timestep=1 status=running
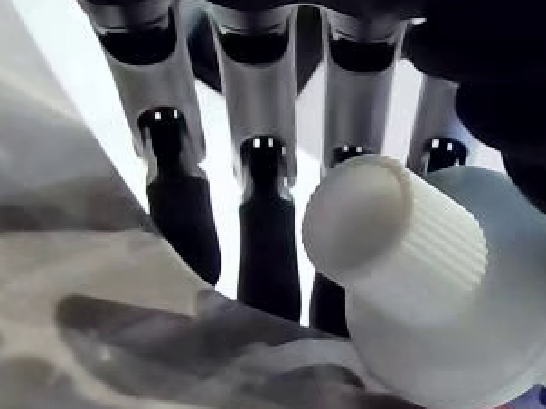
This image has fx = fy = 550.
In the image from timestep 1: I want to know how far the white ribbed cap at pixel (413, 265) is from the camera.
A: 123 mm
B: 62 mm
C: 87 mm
C
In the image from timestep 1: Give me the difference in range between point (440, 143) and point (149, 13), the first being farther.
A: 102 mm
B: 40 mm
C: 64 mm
B
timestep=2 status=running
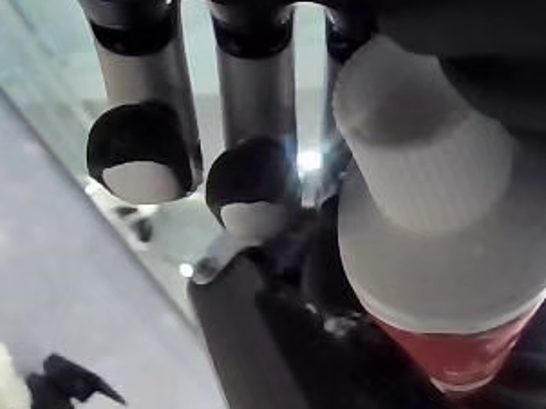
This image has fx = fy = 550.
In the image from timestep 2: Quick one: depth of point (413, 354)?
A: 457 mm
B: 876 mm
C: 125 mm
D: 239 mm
C
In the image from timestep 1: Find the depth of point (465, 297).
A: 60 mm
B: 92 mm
B
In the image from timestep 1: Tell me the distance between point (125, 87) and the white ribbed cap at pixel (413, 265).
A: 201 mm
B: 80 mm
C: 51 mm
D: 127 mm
B
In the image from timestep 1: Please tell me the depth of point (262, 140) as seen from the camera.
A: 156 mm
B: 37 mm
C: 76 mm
A
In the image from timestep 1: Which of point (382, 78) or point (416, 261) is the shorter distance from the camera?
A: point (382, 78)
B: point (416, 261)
B
